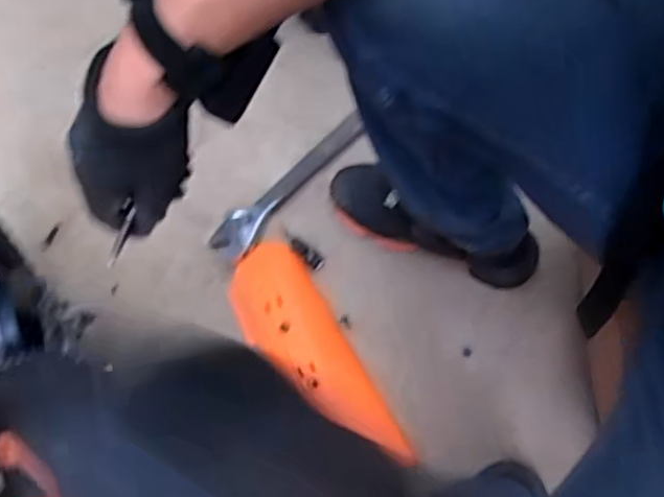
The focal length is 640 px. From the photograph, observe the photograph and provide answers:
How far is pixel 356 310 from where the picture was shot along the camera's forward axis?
804mm

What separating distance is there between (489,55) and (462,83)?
2.7 centimetres

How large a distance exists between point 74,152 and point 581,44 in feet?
1.098

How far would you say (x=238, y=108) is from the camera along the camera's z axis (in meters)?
0.458

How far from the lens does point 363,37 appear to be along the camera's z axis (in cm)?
41.1

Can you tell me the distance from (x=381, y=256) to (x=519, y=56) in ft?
1.515

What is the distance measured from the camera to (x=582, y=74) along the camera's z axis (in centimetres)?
40.0

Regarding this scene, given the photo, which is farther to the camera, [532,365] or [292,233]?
[292,233]

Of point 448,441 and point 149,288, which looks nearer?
point 448,441

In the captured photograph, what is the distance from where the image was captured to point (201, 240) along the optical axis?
0.882 m

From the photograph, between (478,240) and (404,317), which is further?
(404,317)

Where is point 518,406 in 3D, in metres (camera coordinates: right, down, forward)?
(0.224, 0.191, 0.742)

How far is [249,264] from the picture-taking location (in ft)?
2.706

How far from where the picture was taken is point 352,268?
2.740ft

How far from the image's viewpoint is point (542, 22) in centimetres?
38.3

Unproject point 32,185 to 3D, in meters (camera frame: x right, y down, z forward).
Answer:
(-0.420, -0.088, 0.973)

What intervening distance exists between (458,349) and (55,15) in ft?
2.559

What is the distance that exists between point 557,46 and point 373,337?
46.2cm

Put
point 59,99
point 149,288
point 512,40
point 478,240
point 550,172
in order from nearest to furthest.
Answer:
point 512,40 < point 550,172 < point 478,240 < point 149,288 < point 59,99

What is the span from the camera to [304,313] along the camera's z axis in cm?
80.1

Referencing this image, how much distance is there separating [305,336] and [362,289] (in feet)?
0.313

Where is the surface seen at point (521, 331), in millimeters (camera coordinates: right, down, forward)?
(236, 104, 769)

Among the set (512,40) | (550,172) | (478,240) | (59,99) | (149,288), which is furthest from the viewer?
(59,99)
